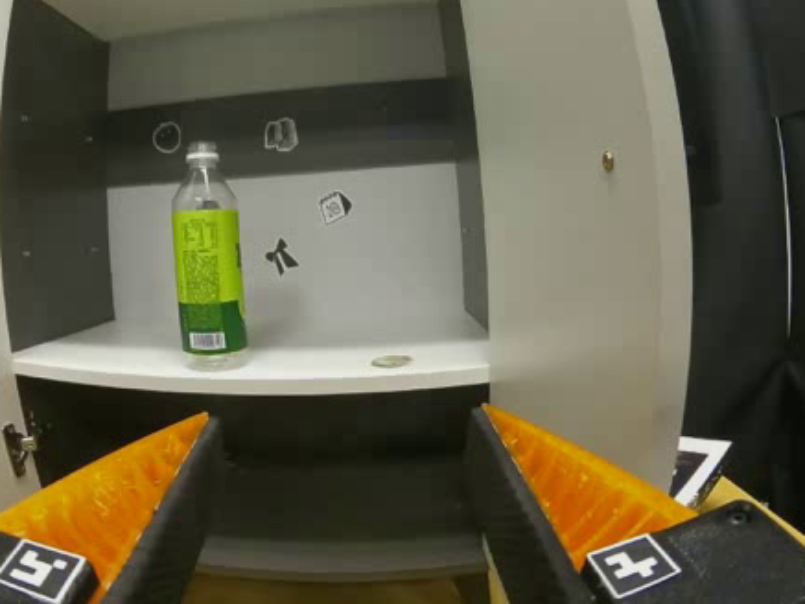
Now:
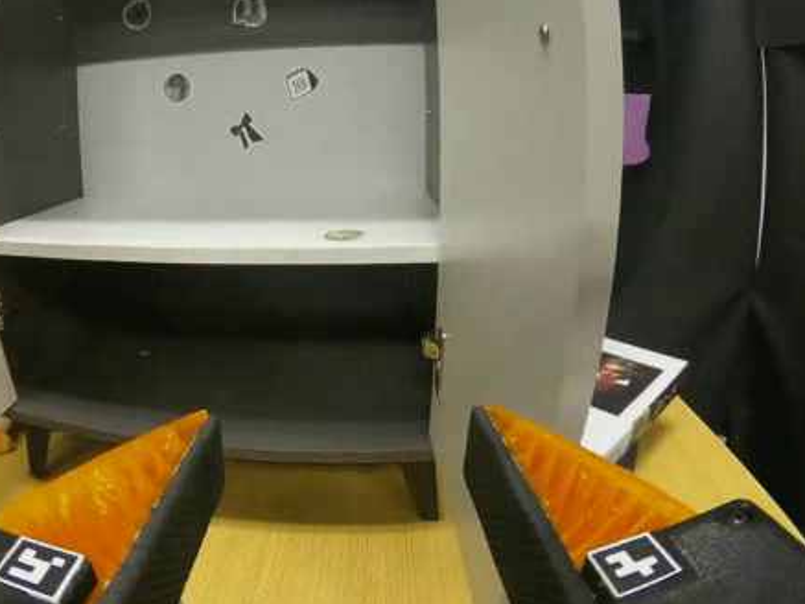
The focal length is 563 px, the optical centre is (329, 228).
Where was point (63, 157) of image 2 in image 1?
[94, 281]
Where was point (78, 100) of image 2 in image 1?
[108, 223]
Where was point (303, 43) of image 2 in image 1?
[335, 166]
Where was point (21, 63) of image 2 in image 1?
[50, 184]
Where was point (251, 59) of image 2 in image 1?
[283, 184]
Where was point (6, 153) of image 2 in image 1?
[36, 275]
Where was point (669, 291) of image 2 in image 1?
[707, 375]
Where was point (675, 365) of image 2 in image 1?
[719, 447]
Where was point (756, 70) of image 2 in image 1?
[771, 146]
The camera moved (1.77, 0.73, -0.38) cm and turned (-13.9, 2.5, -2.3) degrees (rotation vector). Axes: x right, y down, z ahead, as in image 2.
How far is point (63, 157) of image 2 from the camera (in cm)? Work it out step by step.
Match in image 1: (94, 281)
Lens distortion: too large to triangulate
Depth by eye ≈ 66.8 cm
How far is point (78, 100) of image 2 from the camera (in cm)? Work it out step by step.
Match in image 1: (108, 223)
Lens distortion: too large to triangulate
Depth by eye ≈ 68.9 cm
